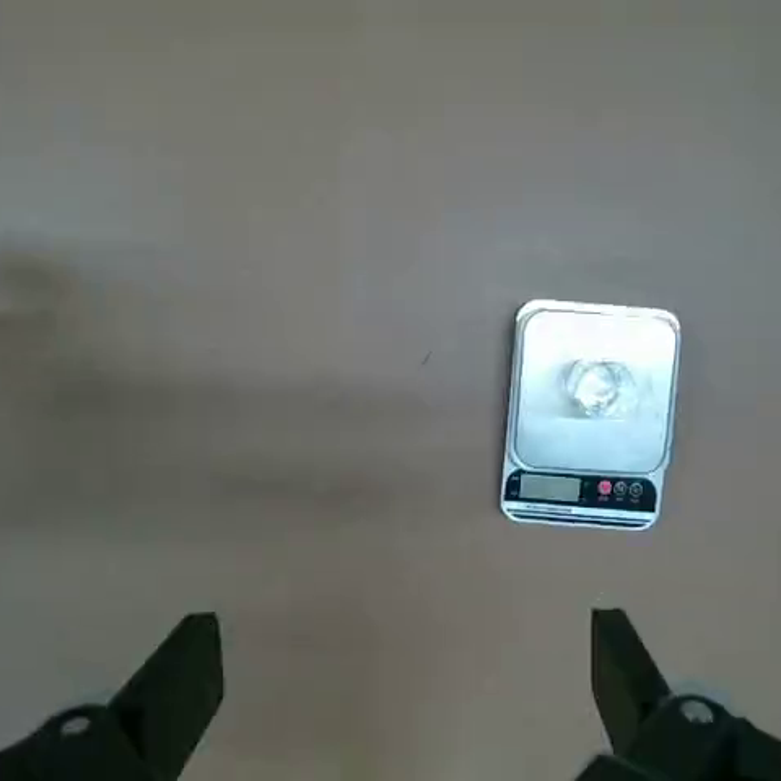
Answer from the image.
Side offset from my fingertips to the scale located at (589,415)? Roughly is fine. Something like 13 cm to the right.
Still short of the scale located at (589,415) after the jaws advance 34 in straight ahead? no
